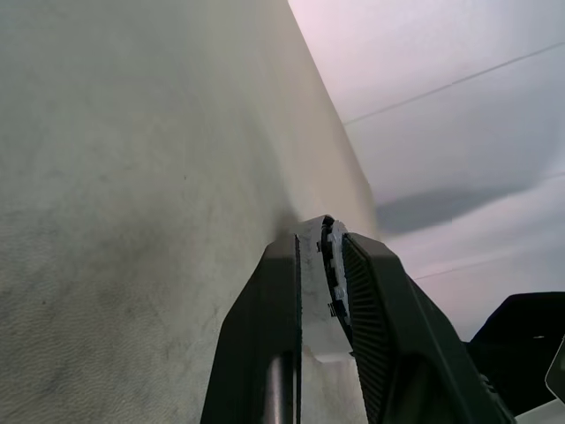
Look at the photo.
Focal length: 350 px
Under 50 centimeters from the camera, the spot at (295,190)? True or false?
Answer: True
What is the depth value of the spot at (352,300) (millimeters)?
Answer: Roughly 89 millimeters
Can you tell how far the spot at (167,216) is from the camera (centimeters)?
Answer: Roughly 12.6 centimeters
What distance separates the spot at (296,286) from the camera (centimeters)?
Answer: Roughly 7.0 centimeters
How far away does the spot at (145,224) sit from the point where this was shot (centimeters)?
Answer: Roughly 11.5 centimeters
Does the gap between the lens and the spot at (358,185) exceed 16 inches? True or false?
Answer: True
